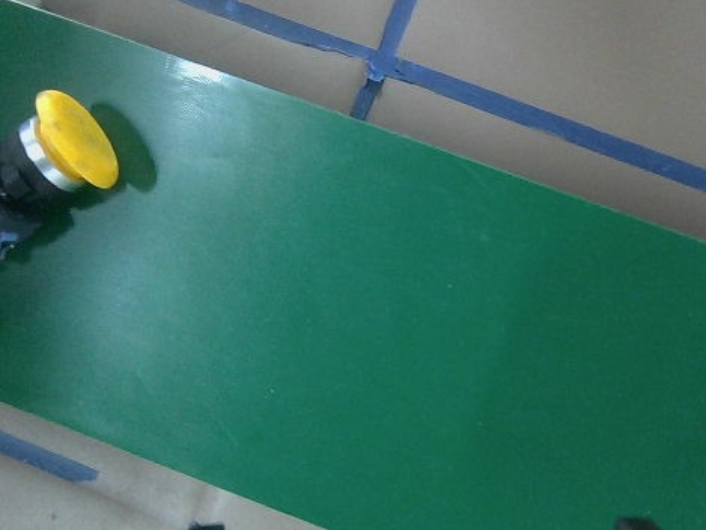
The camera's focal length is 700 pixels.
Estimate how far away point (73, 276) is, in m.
0.27
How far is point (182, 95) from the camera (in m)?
0.27
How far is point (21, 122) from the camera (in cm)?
27.1
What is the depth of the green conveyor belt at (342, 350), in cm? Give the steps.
True size ≈ 14.6 cm
Edges: (286, 511), (416, 144)
Size in pixels = √((416 − 286)² + (511 − 144)²) = 389 px
Distance = focal length × true size ÷ size in pixels = 700 × 14.6 ÷ 389 = 26.3 cm
